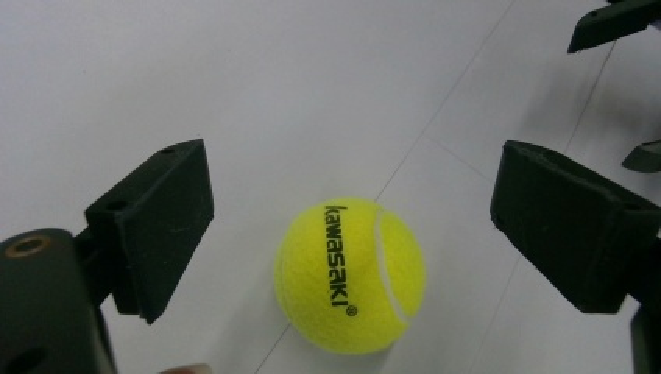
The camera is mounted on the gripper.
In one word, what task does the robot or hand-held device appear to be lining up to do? Grasping
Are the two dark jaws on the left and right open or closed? The two dark jaws are open, with a wide gap between them.
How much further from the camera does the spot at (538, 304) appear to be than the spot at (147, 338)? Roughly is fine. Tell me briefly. I'd say 4 cm.
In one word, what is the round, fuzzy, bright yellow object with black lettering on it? Ball
